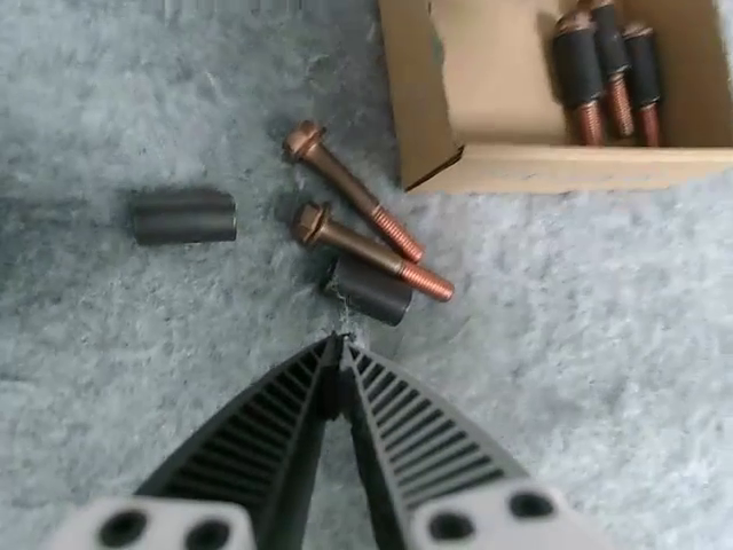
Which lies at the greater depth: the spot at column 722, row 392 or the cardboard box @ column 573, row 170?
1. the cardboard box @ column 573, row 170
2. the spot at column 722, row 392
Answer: 2.
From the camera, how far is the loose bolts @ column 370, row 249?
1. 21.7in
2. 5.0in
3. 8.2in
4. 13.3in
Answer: 3.
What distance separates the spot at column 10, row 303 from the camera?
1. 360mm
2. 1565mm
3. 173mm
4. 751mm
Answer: 3.
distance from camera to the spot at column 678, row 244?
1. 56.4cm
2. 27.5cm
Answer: 2.
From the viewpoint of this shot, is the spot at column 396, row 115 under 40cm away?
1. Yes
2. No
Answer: 1.
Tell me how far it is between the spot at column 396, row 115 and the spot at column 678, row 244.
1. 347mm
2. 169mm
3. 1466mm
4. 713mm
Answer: 2.
